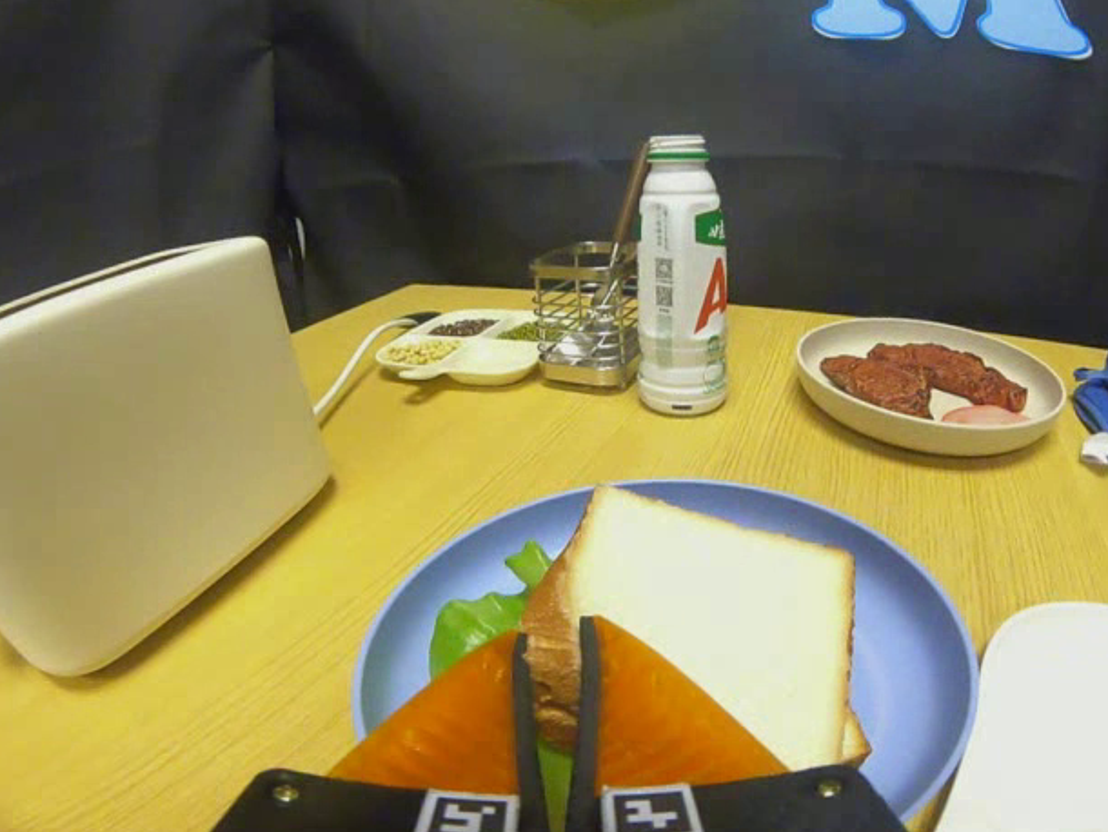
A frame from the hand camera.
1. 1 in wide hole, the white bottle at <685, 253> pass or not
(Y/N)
N.
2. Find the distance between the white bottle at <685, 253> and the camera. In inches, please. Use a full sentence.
The distance from the camera to the white bottle at <685, 253> is 13.4 in.
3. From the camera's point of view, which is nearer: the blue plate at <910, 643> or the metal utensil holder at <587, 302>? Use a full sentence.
Of the blue plate at <910, 643> and the metal utensil holder at <587, 302>, the shallower in depth is the blue plate.
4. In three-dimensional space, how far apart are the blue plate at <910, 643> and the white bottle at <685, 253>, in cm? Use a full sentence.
The segment joining the blue plate at <910, 643> and the white bottle at <685, 253> has a length of 26.9 cm.
